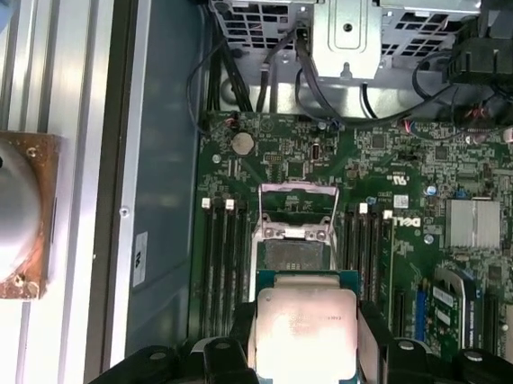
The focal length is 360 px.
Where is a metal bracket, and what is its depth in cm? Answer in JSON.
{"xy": [346, 29], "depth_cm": 25.1}
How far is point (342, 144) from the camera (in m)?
0.326
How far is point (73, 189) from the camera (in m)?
0.347
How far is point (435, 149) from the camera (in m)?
0.325
